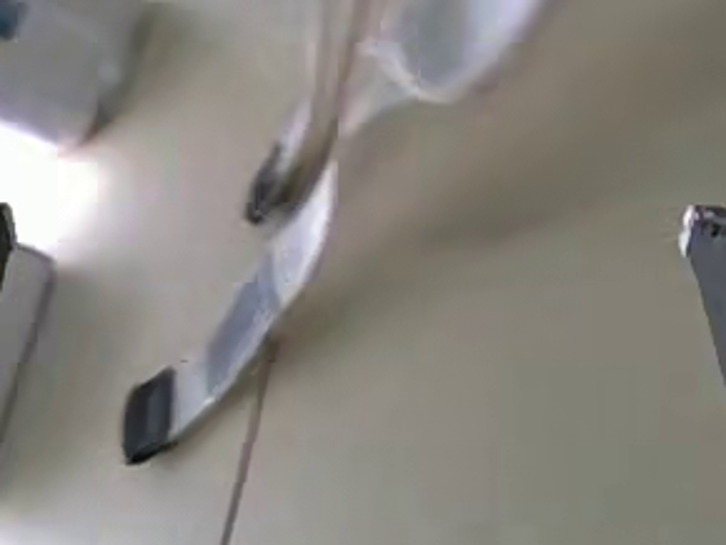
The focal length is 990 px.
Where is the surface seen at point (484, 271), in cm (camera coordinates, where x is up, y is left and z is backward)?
(0.1, -2.8, -23.8)

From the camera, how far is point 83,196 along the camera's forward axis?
48.7 cm

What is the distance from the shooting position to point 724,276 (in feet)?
0.332

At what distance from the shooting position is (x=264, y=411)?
0.288 meters

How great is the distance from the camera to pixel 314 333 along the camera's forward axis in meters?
0.283

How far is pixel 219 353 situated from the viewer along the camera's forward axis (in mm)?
310

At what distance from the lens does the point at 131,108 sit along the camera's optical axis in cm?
48.7

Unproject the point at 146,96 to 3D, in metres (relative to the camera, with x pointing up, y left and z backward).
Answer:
(0.088, 0.108, -0.479)

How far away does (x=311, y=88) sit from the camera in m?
0.337

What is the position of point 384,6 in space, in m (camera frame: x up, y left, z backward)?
(0.088, -0.007, -0.320)

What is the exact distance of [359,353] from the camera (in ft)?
0.868

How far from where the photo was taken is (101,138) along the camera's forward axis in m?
0.505

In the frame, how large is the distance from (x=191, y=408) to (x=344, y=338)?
0.062m
